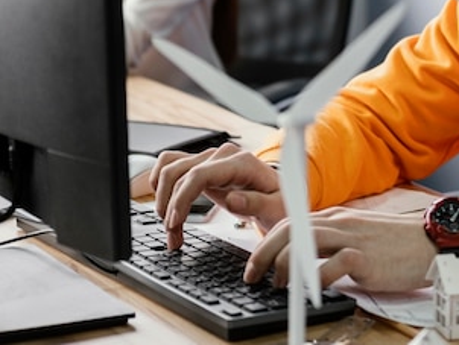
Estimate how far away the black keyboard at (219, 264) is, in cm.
116.8
